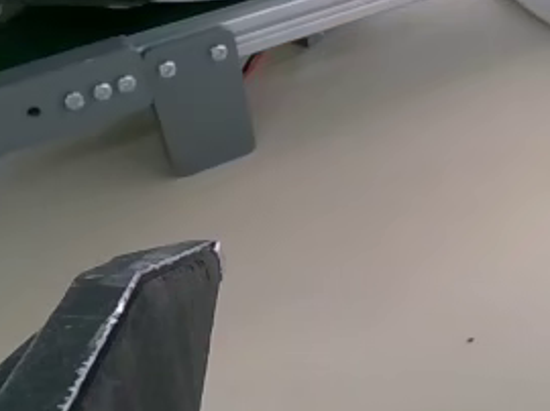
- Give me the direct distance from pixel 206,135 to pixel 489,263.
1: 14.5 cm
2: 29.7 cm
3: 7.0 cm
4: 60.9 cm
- 1
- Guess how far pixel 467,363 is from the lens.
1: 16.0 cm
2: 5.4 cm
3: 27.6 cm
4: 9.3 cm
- 3
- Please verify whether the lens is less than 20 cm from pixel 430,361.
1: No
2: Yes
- 1
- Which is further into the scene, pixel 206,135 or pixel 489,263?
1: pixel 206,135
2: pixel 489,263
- 1
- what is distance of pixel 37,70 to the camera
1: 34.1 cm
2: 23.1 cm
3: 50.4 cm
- 1
